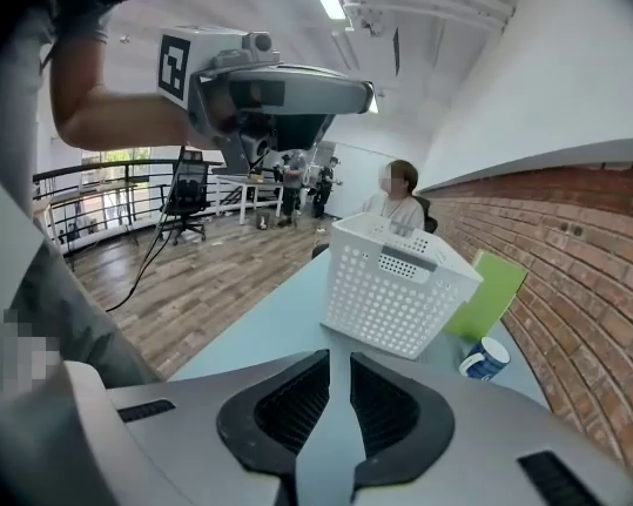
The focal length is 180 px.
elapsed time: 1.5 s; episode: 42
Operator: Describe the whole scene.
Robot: A gripper with dark jaws points across a light blue table with a white basket, a green flat object and a blue and white mug on it. Someone stands close by on the left near a second device with a black and white marker, and another person sits beyond the basket. Behind them is a room with a wood-look floor, a black office chair, desks and a railing, with a brick wall on the right.
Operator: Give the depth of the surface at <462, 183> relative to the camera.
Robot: It's about 136.7 cm away.
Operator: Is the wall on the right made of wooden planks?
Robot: No, it's mostly brick.
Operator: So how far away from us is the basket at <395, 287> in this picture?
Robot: Somewhere near 25.9 cm.
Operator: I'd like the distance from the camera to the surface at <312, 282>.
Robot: About 50.6 cm.
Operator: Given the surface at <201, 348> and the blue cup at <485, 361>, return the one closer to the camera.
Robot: Closer: the blue cup at <485, 361>
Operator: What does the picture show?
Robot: A gripper's view of a table holding a white perforated basket, a green object and a mug, with people in the room around it.
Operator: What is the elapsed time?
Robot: 1.5 s
